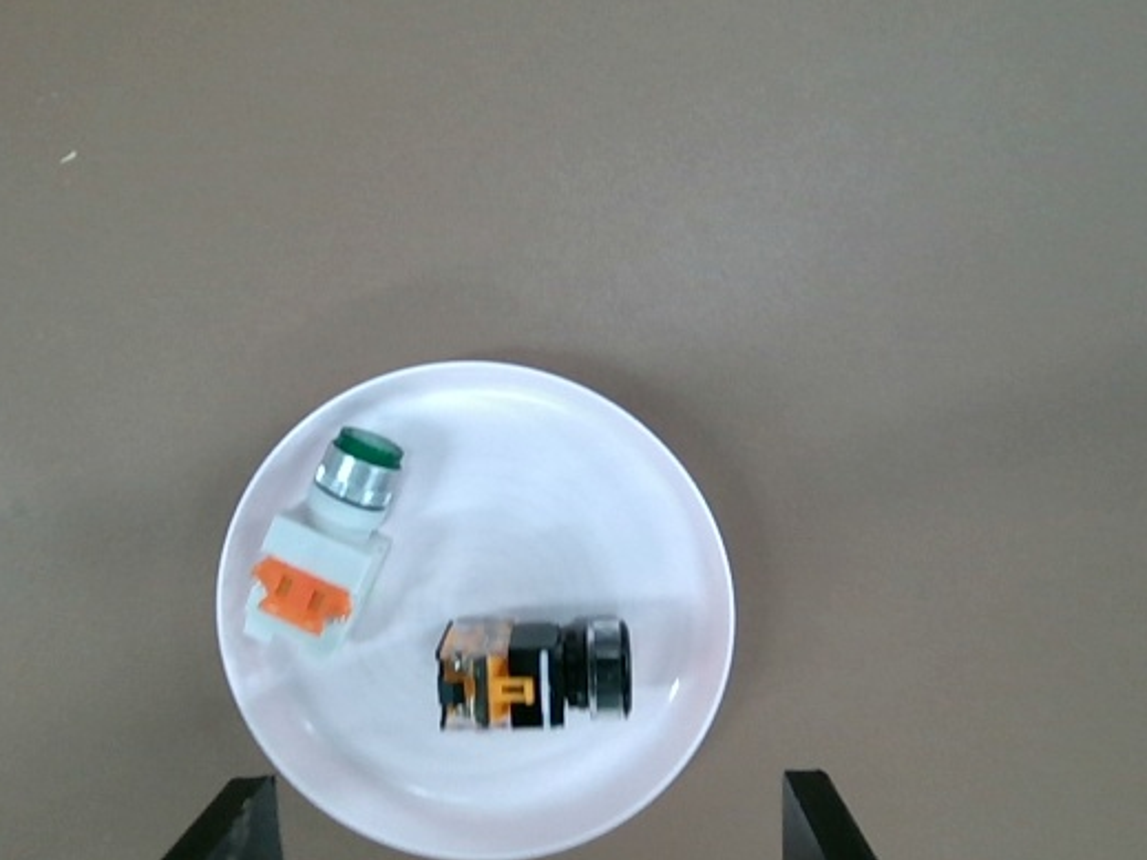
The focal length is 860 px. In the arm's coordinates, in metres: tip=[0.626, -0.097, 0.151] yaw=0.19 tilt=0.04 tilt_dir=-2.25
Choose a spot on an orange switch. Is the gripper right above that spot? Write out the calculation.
Orange switch: at (531, 675)
Spot straight below the gripper: (566, 577)
Gap right in the image ≈ -0.011 m
Gap up in the image ≈ -0.024 m
Image right, in the arm's axes = (cos(yaw), sin(yaw)) = (cos(0.19), sin(0.19)) = (0.982, 0.189)
Image up, in the arm's axes = (-sin(yaw), cos(yaw)) = (-0.189, 0.982)
Move = gap right × image right + gap up × image up = -0.011 × (0.982, 0.189) + (-0.024) × (-0.189, 0.982) = (-0.006, -0.026) m
Goal = tip + move = (0.626, -0.097) + (-0.006, -0.026) = (0.620, -0.123) m
Distance to move = √((-0.006)² + (-0.026)²) = 0.027 m
Lined up (within 0.02 m)? 0.027 ≥ 0.02, so no
